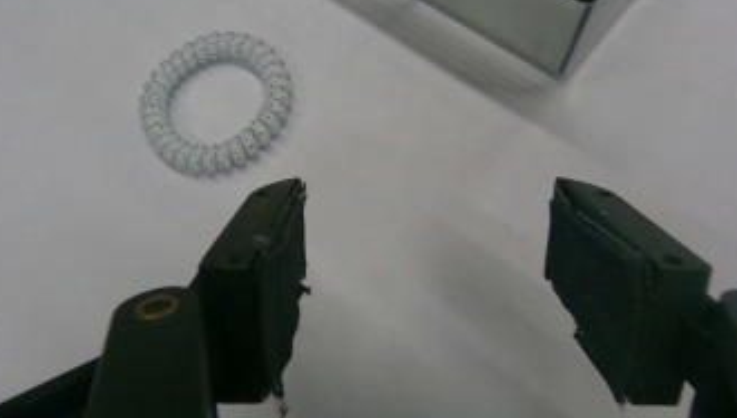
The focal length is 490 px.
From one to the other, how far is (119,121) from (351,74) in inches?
3.32

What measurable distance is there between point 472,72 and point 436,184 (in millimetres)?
42

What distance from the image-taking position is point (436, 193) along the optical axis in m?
0.150

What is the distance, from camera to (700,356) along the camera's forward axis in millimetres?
65

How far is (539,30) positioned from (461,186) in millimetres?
51

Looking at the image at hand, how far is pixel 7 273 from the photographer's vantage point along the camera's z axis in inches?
6.37

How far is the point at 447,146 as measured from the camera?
154mm

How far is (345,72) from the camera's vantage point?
0.550ft

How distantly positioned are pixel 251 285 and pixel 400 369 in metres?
0.079

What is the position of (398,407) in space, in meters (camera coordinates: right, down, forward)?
(0.008, 0.054, 0.133)

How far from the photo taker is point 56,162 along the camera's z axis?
17.2 cm

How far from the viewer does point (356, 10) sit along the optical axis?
0.576 ft

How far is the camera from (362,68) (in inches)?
6.58

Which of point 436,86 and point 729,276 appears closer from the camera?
point 729,276

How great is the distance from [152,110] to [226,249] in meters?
0.115

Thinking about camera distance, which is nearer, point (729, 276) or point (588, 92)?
point (729, 276)

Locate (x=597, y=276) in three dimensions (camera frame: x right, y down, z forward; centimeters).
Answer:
(3.8, 1.1, 7.9)

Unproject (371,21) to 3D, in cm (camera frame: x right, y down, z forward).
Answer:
(0.1, -6.8, 17.3)

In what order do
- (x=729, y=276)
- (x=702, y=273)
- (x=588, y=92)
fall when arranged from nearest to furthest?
(x=702, y=273) → (x=729, y=276) → (x=588, y=92)

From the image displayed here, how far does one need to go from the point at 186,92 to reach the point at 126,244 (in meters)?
0.057

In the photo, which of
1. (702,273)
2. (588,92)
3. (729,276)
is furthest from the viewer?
(588,92)

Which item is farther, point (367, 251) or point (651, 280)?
point (367, 251)

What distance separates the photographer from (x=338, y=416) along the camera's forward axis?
135 millimetres
